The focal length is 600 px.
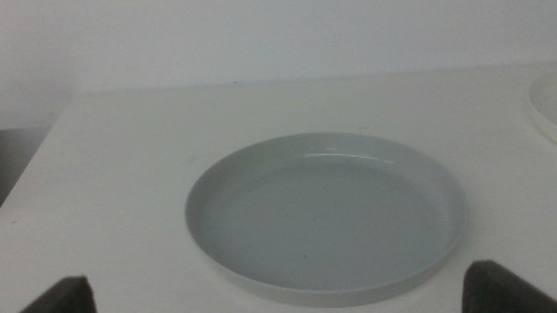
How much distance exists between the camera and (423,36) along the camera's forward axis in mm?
601

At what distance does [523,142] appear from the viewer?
0.481 m

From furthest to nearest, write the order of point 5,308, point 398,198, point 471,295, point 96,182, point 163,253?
1. point 96,182
2. point 398,198
3. point 163,253
4. point 5,308
5. point 471,295

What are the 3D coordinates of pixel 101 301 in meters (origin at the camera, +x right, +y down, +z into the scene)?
(-0.104, 0.085, 0.352)

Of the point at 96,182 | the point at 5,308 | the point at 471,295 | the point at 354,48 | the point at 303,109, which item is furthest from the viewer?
the point at 354,48

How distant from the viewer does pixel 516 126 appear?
19.94 inches

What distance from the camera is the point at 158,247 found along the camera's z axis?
1.292ft

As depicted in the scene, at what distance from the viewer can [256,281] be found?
33.4 centimetres

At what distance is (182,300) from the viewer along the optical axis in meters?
0.348

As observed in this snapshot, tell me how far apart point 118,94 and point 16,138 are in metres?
0.128

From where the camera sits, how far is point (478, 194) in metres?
0.422

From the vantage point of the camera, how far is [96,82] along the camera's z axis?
626mm

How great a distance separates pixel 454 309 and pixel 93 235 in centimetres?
24.0

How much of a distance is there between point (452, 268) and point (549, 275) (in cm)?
5.2

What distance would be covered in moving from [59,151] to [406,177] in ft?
0.984

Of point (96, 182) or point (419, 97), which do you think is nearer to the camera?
point (96, 182)

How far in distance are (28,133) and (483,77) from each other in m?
0.482

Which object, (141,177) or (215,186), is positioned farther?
(141,177)

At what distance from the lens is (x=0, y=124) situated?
648 millimetres

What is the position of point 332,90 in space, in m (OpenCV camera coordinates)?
(0.054, -0.066, 0.600)

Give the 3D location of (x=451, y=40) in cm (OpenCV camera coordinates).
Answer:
(17.3, -11.6, 60.3)

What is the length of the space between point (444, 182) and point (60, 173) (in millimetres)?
305

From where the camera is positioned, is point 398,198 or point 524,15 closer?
point 398,198
